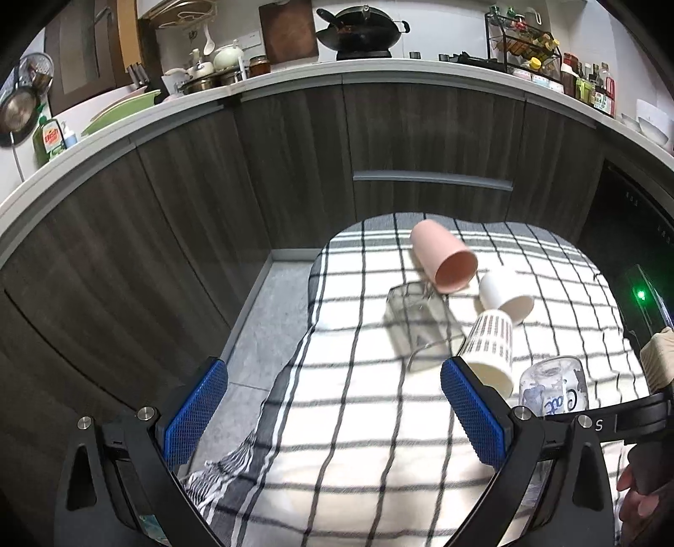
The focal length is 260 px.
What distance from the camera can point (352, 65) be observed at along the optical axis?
54.2cm

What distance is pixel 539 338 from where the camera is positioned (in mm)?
273

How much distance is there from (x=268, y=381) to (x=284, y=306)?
322 millimetres

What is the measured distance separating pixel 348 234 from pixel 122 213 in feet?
1.548

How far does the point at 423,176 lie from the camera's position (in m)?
0.788

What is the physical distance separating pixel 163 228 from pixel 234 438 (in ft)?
2.105

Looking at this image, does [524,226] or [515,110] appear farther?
[515,110]

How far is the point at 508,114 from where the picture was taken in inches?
21.54

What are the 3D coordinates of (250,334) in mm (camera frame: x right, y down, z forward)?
(-323, 186, 944)

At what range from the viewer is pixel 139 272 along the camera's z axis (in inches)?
17.60

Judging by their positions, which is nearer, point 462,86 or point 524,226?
point 524,226

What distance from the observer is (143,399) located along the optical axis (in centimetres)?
43.0

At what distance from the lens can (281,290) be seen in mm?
1092

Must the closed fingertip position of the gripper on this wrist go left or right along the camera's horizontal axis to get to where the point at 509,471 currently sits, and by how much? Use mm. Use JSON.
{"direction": "right", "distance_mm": 45}

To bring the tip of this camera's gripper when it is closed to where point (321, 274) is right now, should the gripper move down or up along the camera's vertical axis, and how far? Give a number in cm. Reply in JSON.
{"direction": "up", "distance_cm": 5.3}

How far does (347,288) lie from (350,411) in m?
0.183

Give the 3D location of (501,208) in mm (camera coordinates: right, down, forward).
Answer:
(628, -292, 796)

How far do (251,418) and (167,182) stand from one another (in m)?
0.722

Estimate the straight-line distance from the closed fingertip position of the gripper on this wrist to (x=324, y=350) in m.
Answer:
0.186

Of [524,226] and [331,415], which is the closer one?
[331,415]

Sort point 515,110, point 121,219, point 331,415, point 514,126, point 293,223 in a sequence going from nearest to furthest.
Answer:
point 331,415 → point 121,219 → point 515,110 → point 514,126 → point 293,223

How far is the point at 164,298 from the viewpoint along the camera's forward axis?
53.1cm

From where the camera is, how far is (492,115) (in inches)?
22.44

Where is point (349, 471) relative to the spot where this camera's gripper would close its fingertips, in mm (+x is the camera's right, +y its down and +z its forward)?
(15, 146, 75)

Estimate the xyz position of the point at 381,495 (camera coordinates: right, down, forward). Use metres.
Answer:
(0.044, 0.199, 0.183)

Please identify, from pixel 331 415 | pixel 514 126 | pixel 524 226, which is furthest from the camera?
pixel 514 126

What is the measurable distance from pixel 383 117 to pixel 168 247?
715 mm
